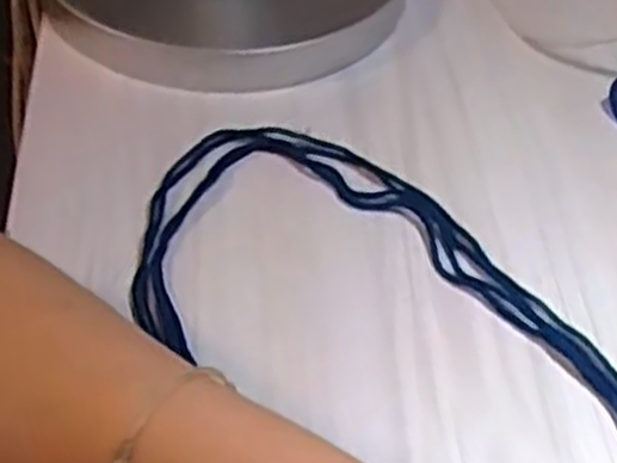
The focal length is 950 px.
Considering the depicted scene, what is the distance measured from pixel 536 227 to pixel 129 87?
183 millimetres

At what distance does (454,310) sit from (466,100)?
12.4 cm

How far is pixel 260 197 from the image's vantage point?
37.2 cm

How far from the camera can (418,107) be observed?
16.78 inches

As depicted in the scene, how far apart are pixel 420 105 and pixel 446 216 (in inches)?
3.10

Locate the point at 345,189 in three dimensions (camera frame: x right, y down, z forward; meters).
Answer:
(0.015, -0.017, 0.377)

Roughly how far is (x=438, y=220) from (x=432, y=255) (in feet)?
0.058

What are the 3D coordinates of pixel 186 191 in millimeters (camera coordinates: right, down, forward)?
(-47, -15, 371)

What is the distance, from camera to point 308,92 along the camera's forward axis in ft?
1.390

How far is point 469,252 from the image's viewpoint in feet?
1.178

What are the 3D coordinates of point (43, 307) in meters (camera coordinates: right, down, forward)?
(-0.071, 0.020, 0.257)

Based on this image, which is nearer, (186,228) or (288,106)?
(186,228)

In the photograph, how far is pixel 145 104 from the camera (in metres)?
0.413

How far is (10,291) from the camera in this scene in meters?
0.262

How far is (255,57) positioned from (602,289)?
17.3 centimetres

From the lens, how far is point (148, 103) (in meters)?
0.413

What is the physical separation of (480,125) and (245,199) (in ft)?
0.374

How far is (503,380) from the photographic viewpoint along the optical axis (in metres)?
0.320

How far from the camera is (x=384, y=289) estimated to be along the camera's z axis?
34.0 cm
